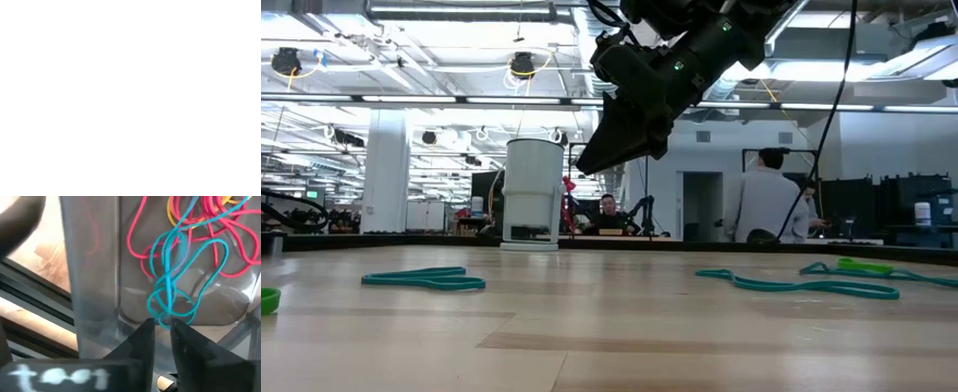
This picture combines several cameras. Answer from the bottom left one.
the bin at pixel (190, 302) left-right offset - right: 0.028m
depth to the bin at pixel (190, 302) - 0.159m
